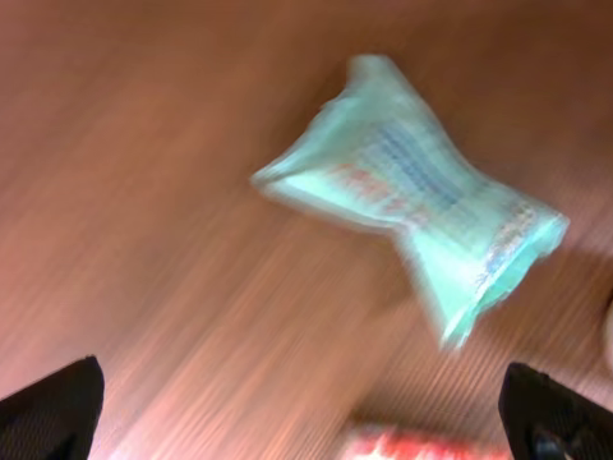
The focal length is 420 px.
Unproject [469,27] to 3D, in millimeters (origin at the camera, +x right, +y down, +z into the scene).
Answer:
(92, -114, 233)

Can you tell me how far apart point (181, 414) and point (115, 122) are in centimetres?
15.6

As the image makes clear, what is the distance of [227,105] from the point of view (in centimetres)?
22.2

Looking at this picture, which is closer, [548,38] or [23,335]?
[23,335]

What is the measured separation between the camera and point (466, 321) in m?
0.214

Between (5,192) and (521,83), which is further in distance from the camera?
(521,83)

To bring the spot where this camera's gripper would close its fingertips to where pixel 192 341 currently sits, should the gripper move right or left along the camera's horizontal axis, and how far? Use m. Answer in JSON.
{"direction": "left", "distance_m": 0.058}

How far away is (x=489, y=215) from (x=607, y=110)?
10.5 centimetres

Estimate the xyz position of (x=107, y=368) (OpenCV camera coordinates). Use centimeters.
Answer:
(-10.2, 7.1, 21.0)

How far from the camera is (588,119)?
0.768 feet

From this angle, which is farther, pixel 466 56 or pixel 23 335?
pixel 466 56

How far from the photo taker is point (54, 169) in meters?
0.214

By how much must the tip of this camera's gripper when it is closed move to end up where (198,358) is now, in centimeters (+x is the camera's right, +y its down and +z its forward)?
(-5.4, 3.2, 11.8)

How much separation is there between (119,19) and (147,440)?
22.2cm

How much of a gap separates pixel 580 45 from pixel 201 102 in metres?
0.217

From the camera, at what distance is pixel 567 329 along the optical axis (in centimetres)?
22.5

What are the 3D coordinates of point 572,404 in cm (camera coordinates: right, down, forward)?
(4.6, 3.0, 7.2)

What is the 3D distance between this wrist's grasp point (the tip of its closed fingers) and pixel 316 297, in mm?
124

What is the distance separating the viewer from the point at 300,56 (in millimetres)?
226

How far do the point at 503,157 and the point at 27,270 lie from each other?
261mm

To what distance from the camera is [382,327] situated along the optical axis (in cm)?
22.0

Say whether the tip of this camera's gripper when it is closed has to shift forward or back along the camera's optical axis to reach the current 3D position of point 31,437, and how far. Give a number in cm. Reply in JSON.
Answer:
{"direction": "back", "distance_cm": 2.5}

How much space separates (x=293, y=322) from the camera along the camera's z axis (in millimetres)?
217

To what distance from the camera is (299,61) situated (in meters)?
0.226
